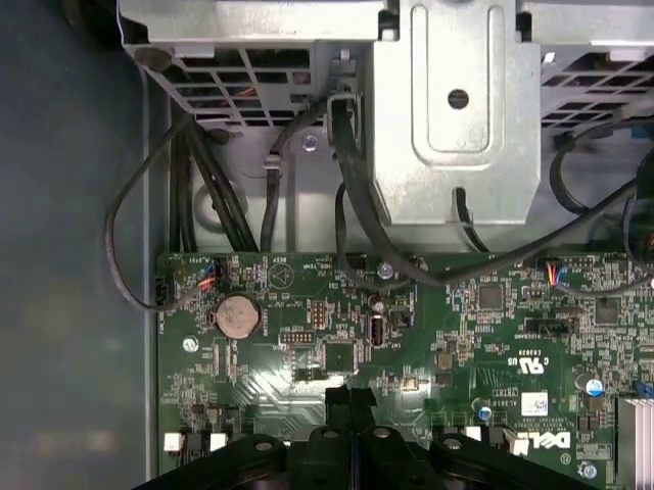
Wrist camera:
**Question:** If this photo were mirrored by mistake, on which side of the round coin battery at (x=237, y=317) would the grey metal drive cage appear, right or left?
[1] right
[2] left
**Answer:** [2]

**Question:** Which way does the round coin battery at (x=237, y=317) slide in the picture if it's pulled away from the grey metal drive cage, right or left?
[1] right
[2] left
**Answer:** [2]

**Question:** With y growing downward, would a filter keeping objects whose y is greater than the y of the round coin battery at (x=237, y=317) keep the grey metal drive cage?
[1] no
[2] yes
**Answer:** [1]

